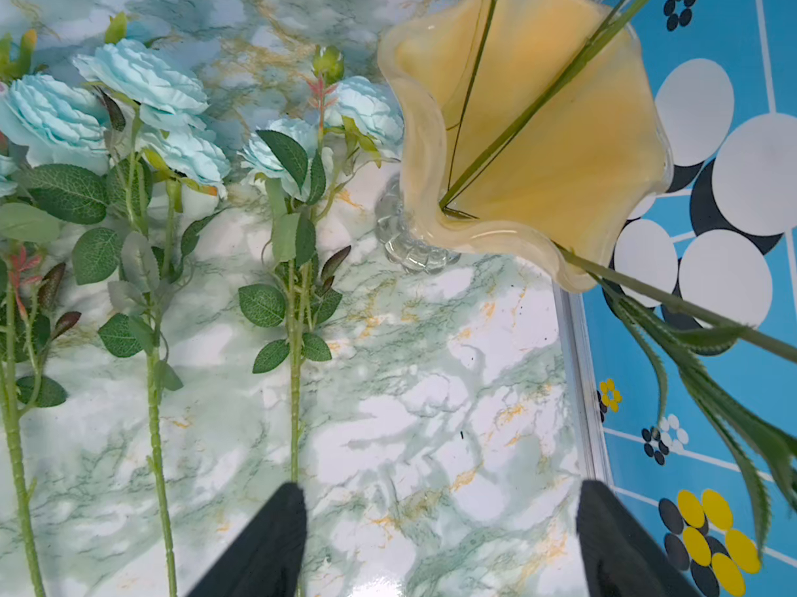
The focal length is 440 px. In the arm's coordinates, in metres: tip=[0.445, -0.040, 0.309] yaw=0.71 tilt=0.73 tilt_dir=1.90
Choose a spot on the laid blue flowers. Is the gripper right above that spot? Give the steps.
Laid blue flowers: at (50, 116)
Spot straight below the gripper: (319, 392)
Error right in the picture ≈ -0.184 m
Error up in the picture ≈ 0.167 m
Picture right, in the arm's axes = (cos(yaw), sin(yaw)) = (cos(0.71), sin(0.71)) = (0.758, 0.652)
Picture up, in the arm's axes = (-sin(yaw), cos(yaw)) = (-0.652, 0.758)
Move = error right · picture right + error up · picture up = -0.184 · (0.758, 0.652) + 0.167 · (-0.652, 0.758) = (-0.248, 0.007) m
New position = tip + move = (0.445, -0.040) + (-0.248, 0.007) = (0.197, -0.033) m
Length of the move = √((-0.248)² + 0.007²) = 0.248 m
Lined up (within 0.02 m)? 0.248 ≥ 0.02, so no
